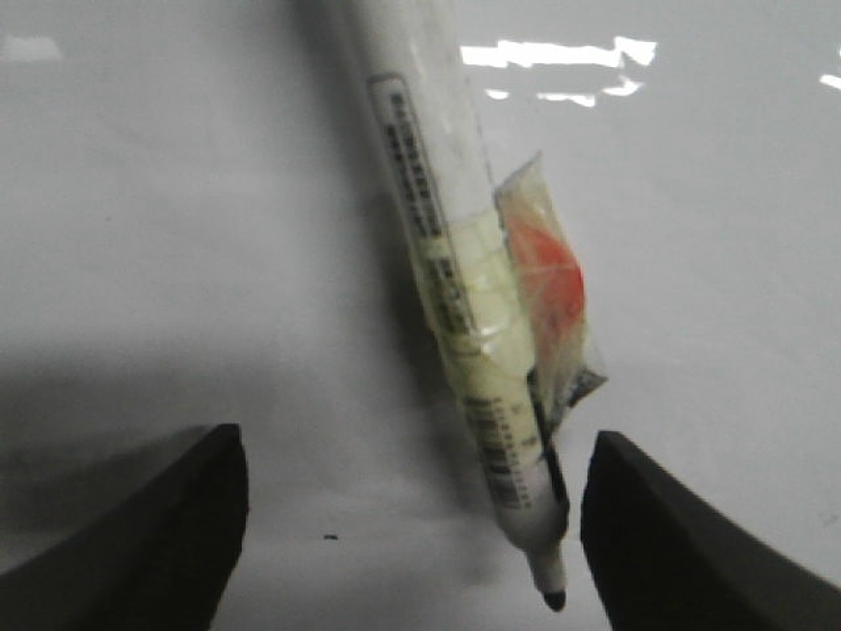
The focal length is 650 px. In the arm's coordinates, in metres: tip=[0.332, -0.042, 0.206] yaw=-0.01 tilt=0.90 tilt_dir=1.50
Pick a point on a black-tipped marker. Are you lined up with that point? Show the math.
Black-tipped marker: at (556, 598)
Going straight down, the gripper lands at: (403, 513)
Offset right in the image ~ 0.029 m
Offset up in the image ~ -0.018 m
Image right, in the arm's axes = (cos(yaw), sin(yaw)) = (cos(-0.01), sin(-0.01)) = (1.000, -0.010)
Image up, in the arm's axes = (-sin(yaw), cos(yaw)) = (0.010, 1.000)
Move = offset right * image right + offset up * image up = 0.029 * (1.000, -0.010) + (-0.018) * (0.010, 1.000) = (0.029, -0.018) m
New position = tip + move = (0.332, -0.042) + (0.029, -0.018) = (0.361, -0.060) m
Distance to move = sqrt(0.029**2 + (-0.018)**2) = 0.034 m
Lined up (within 0.02 m)? 0.034 >= 0.02, so no
